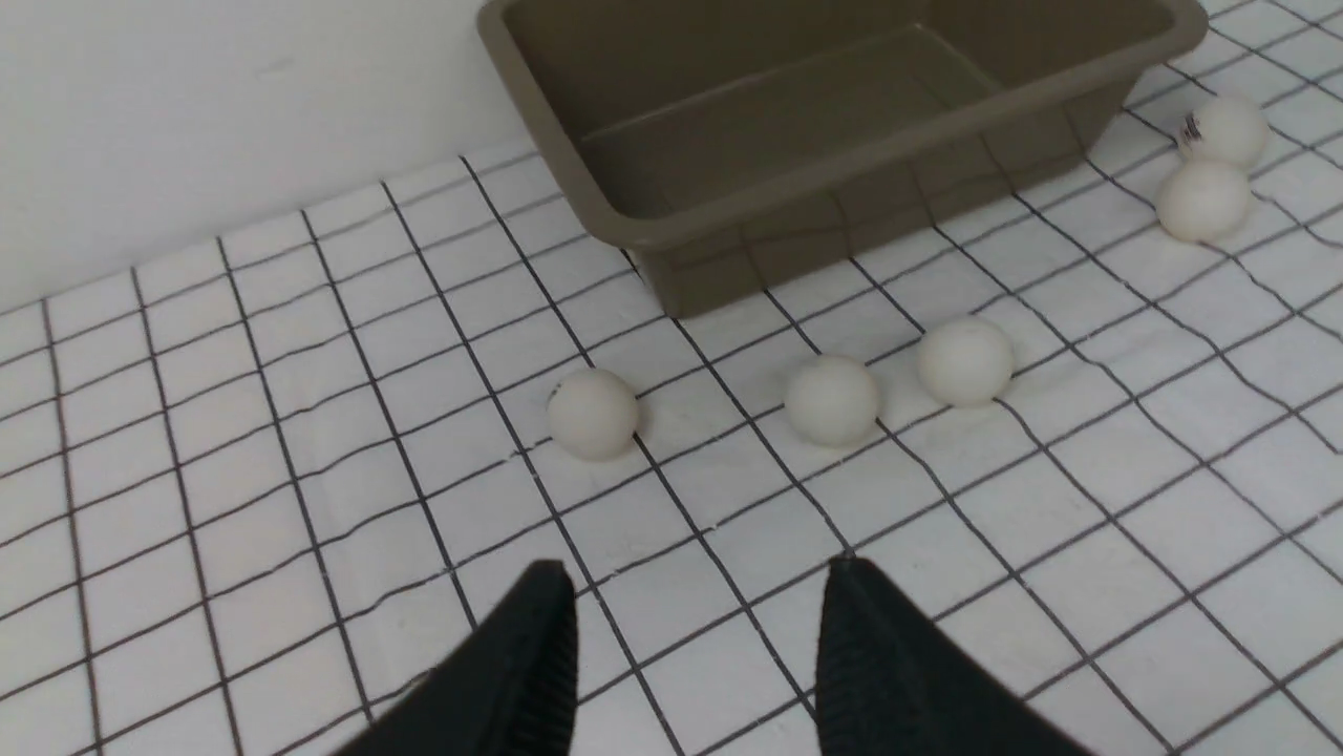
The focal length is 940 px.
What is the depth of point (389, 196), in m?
0.541
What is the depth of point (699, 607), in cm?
37.0
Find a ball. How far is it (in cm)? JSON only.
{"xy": [832, 400], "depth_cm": 39.0}
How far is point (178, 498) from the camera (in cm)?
42.4
